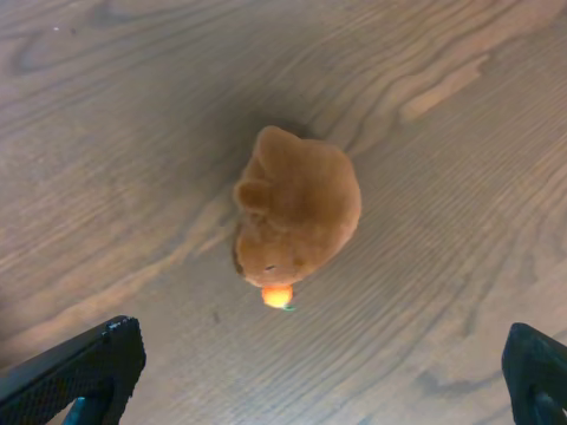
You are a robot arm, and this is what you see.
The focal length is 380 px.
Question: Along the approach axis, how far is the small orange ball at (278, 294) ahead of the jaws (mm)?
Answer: Around 159 mm.

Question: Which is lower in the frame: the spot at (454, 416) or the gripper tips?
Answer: The spot at (454, 416).

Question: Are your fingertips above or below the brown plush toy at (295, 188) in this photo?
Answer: Below.

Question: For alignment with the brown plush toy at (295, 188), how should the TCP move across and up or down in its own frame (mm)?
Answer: Left: 16 mm, down: 23 mm.

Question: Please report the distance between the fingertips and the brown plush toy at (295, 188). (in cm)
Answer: Around 17.4 cm.

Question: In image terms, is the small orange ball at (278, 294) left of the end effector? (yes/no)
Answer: Yes.

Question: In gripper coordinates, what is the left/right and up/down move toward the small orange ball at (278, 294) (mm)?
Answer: Left: 30 mm, down: 101 mm.

